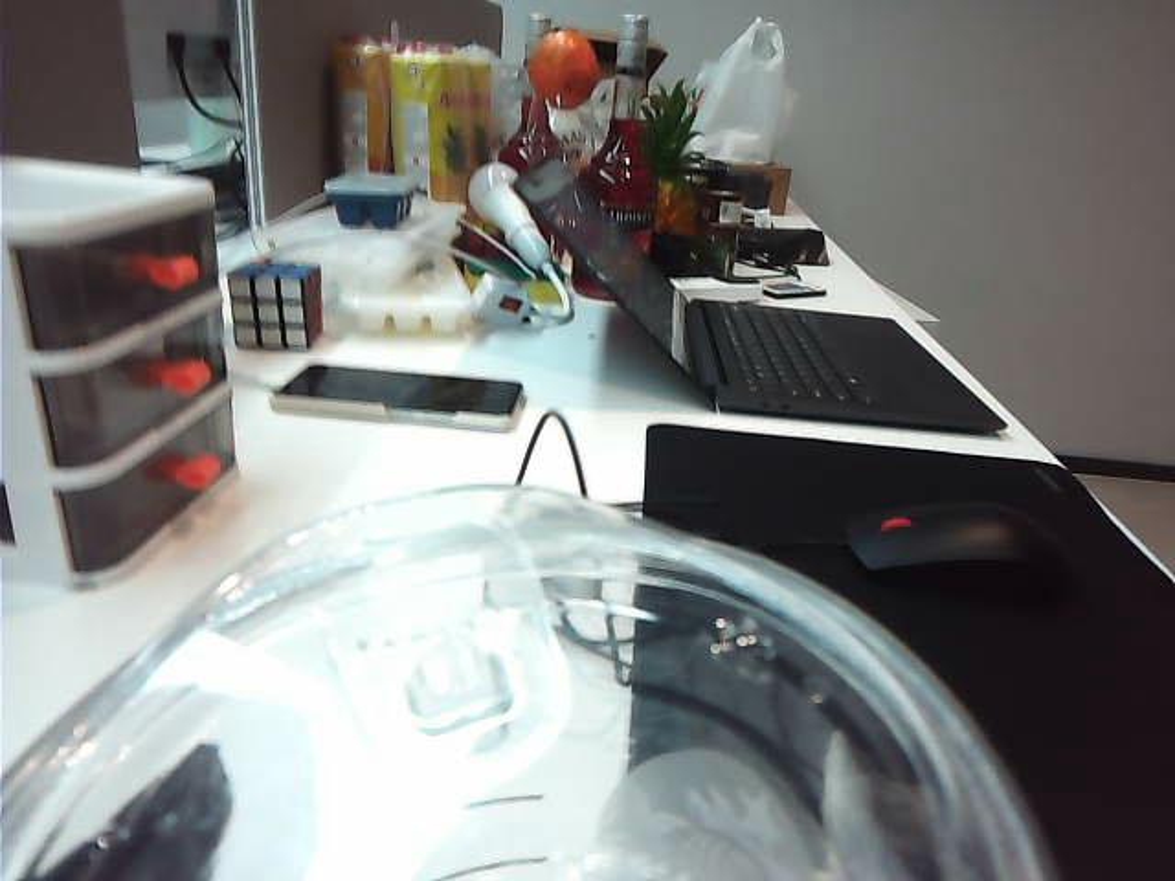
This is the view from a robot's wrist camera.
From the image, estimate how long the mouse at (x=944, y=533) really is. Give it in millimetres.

Roughly 102 millimetres

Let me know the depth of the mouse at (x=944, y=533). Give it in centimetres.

Roughly 41.7 centimetres

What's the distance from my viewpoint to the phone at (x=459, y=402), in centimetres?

Roughly 57.4 centimetres

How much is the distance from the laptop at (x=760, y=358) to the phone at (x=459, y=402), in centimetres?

Roughly 27.7 centimetres

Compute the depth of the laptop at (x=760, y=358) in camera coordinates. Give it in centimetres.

Roughly 71.4 centimetres

